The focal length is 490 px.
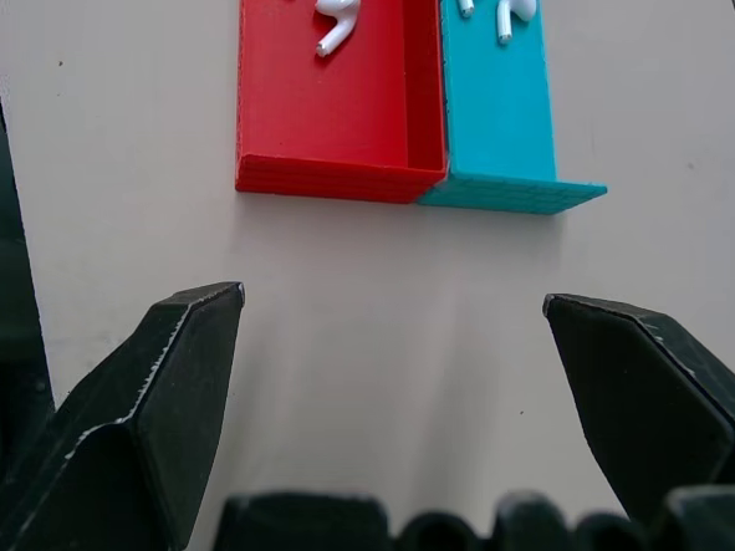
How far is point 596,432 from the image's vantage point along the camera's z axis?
0.281 feet

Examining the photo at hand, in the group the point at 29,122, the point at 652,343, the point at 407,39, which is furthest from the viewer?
the point at 407,39

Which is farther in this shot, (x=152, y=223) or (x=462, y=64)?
(x=462, y=64)

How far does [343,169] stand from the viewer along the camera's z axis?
0.542 ft

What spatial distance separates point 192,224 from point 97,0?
9.3 cm

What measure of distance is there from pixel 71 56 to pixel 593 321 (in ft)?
0.633

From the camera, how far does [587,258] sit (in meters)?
0.229

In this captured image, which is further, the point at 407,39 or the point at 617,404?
the point at 407,39

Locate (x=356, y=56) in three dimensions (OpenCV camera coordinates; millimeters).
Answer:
(-5, -94, 210)

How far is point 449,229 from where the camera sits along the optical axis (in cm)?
20.9

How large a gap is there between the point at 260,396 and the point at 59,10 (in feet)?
0.521

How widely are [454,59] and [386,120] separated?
4.9 cm

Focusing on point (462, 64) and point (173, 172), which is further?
point (462, 64)

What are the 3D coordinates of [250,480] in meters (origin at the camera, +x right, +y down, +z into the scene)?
(-0.040, 0.070, 0.167)

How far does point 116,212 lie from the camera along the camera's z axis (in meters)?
0.170

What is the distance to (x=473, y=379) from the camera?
19.9cm

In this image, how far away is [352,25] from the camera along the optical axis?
206mm

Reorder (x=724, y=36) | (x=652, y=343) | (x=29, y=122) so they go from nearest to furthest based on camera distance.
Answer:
(x=652, y=343) → (x=29, y=122) → (x=724, y=36)

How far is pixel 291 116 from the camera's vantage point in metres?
0.195

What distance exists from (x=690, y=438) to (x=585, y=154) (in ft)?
0.684

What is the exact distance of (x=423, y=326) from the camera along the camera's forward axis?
0.649 feet

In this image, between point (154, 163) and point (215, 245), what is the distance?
3.7 cm

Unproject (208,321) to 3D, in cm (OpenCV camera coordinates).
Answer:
(-2.5, 0.7, 7.8)
